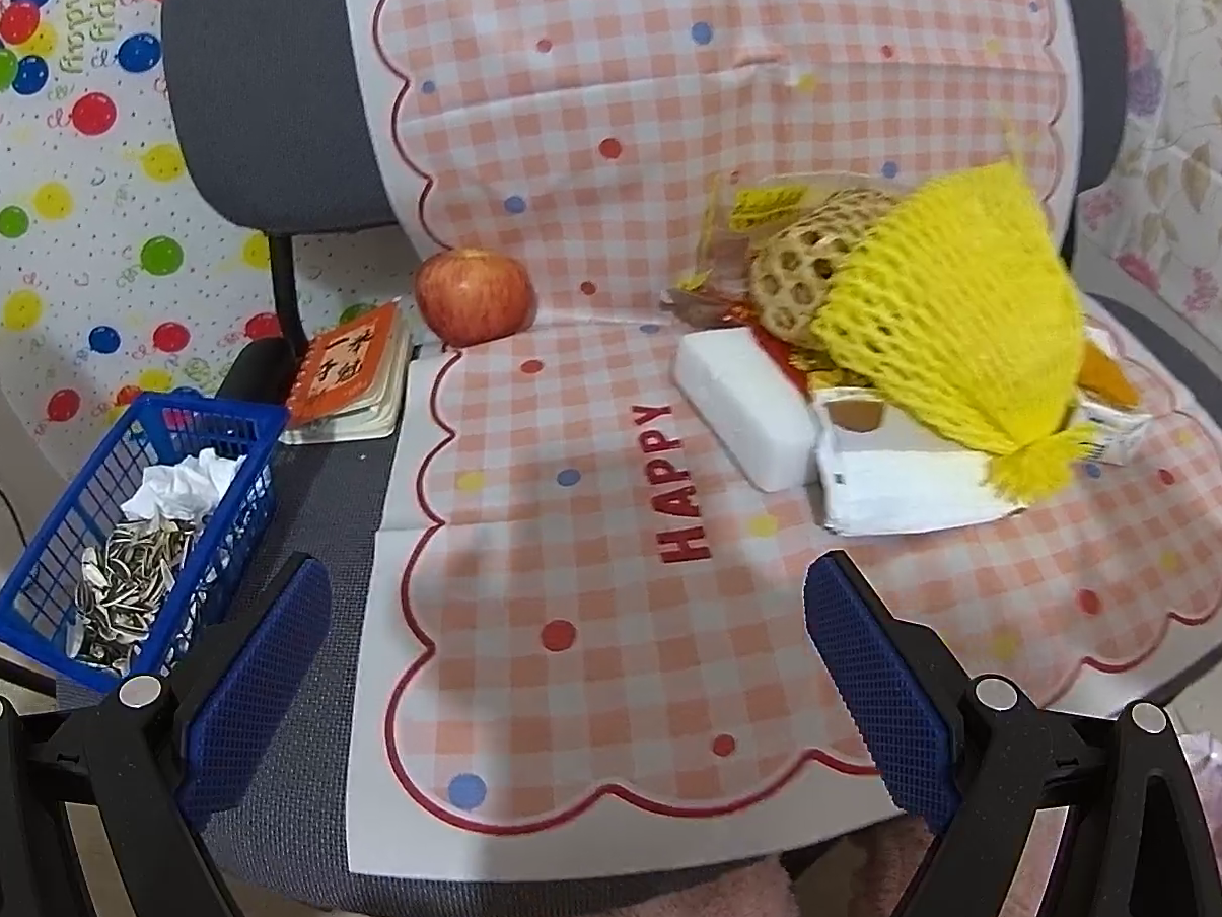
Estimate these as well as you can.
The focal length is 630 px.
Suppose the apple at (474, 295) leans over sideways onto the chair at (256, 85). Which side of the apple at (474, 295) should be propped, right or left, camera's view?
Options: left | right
left
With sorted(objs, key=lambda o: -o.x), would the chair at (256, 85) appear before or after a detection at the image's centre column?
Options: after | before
after
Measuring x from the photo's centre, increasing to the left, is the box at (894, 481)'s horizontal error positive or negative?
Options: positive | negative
negative
